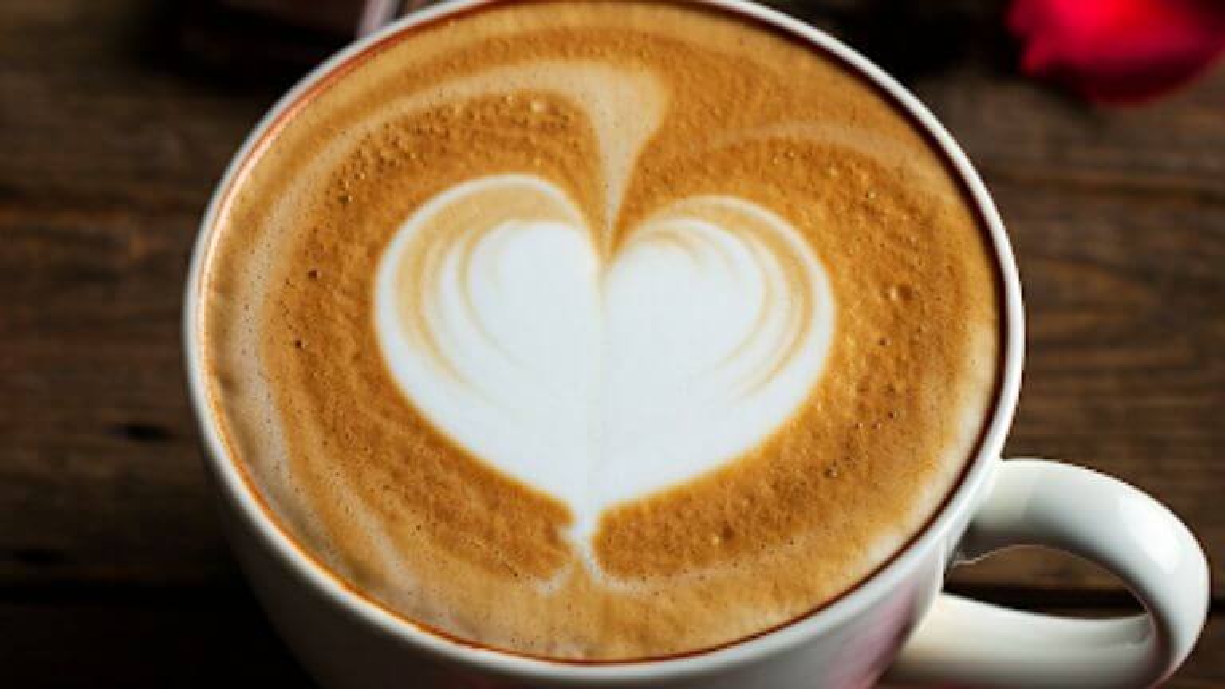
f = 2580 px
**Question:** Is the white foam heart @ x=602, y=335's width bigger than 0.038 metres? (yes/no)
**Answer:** yes

